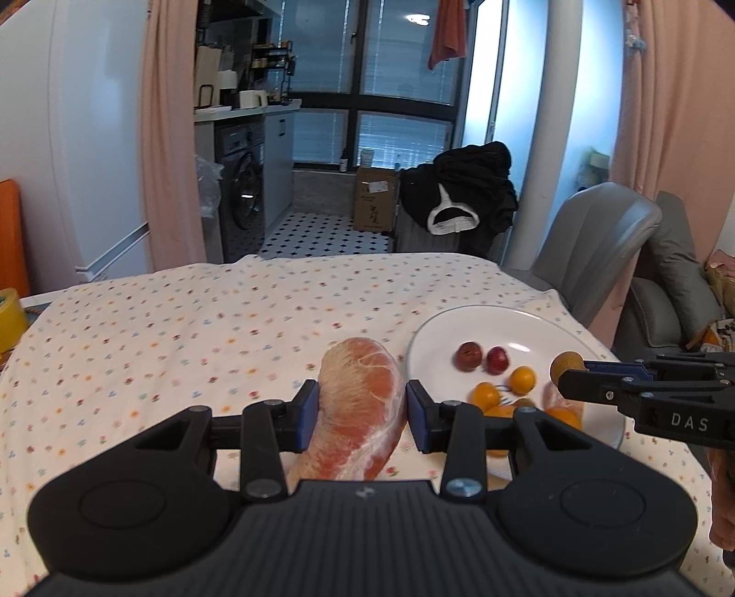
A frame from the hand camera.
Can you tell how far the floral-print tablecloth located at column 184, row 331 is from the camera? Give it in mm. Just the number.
318
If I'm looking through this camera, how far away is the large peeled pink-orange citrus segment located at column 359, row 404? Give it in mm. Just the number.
124
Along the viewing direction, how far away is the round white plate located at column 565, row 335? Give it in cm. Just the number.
31
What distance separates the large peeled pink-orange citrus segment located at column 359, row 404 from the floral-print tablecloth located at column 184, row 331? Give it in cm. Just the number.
27
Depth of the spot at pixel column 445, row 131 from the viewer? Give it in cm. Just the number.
240
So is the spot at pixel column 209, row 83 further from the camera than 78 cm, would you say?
yes
